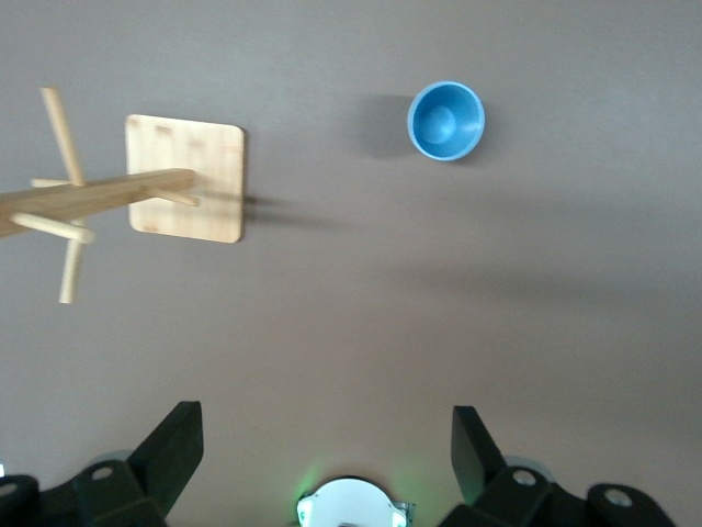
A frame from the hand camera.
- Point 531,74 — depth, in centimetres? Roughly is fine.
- Around 52 cm
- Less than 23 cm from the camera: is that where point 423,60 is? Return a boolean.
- False
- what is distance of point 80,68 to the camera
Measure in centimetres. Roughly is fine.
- Around 56 cm
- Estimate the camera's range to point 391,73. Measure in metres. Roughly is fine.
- Around 0.53 m
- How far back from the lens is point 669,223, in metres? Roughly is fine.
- Around 0.56 m
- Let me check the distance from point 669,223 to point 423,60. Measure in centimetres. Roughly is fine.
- Around 39 cm
